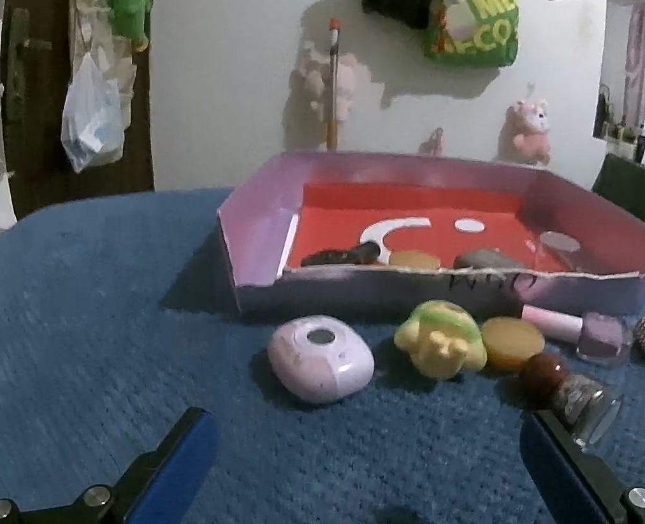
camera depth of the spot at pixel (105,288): 0.277 m.
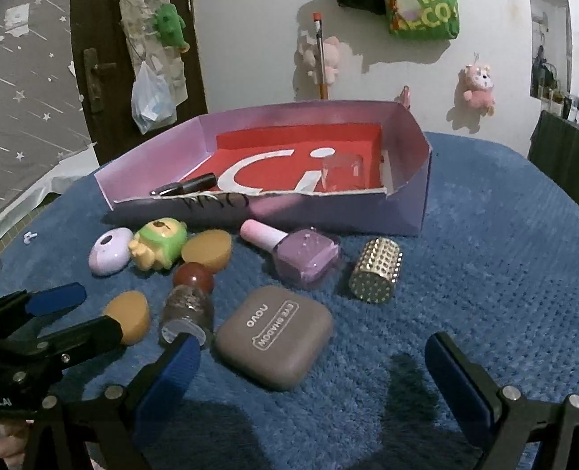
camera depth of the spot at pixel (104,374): 0.121 m.
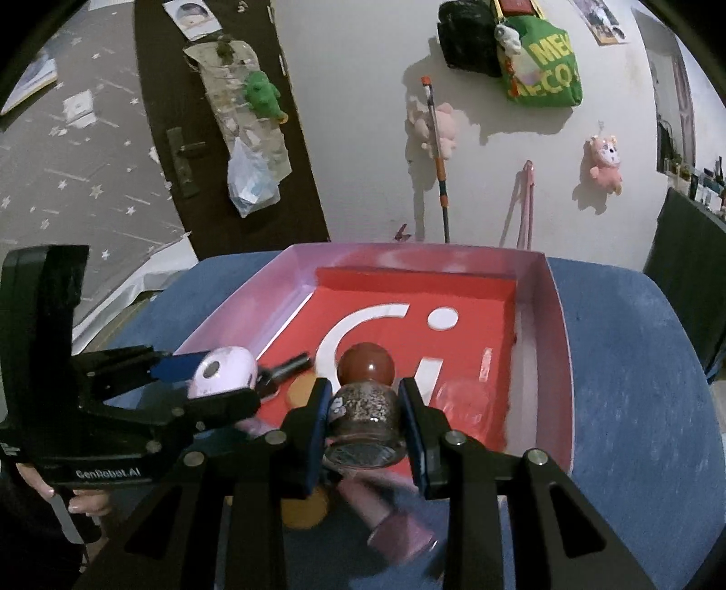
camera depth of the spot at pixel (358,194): 1.331 m.
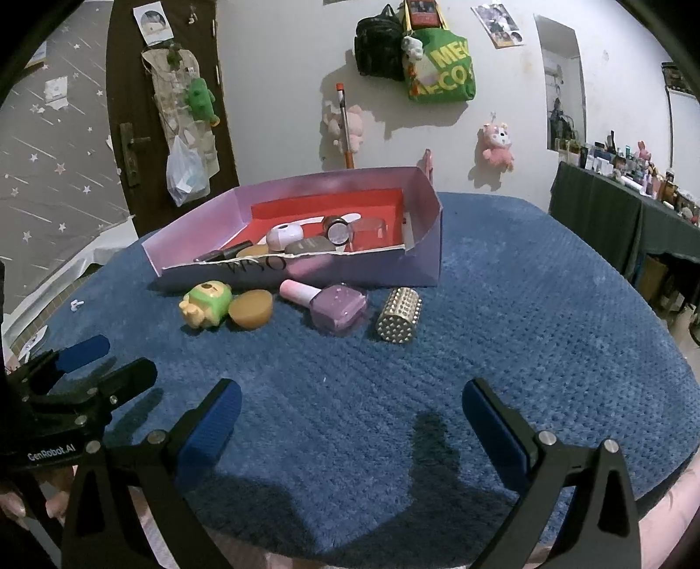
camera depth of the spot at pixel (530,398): 0.120 m.
